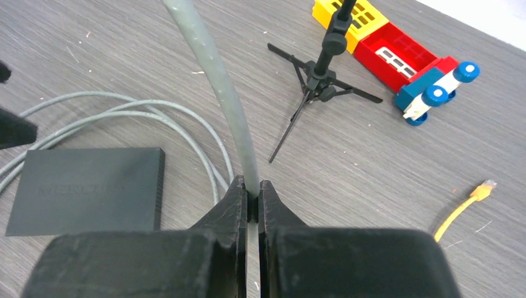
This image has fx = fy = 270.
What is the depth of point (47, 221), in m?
0.29
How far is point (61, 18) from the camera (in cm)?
41.0
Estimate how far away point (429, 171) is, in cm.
36.1
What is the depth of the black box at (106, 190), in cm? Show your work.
Real span ≈ 16.0 cm
Opposite edges: (17, 193), (162, 189)
Span in pixels = √((162 - 17)² + (193 - 189)²) = 145 px
Depth = focal length · real span / span in pixels = 270 · 16.0 / 145 = 29.8 cm
